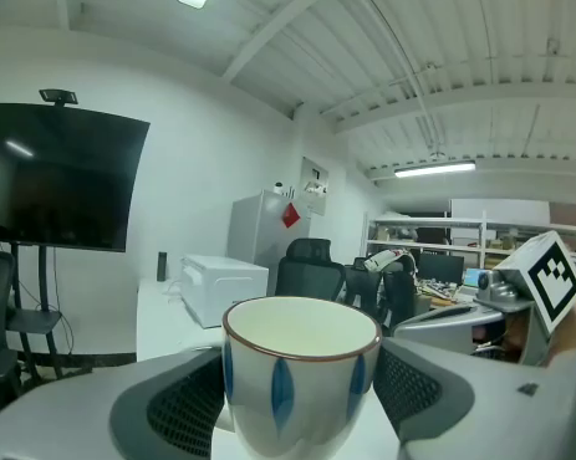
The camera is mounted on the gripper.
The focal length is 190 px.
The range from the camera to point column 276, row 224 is 1.39m.
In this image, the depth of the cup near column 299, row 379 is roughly 0.05m.
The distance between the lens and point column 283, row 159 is 2.13m.
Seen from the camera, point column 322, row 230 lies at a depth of 2.28m.
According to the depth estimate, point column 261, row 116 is 1.95m from the camera.
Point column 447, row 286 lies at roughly 1.88m from the camera.
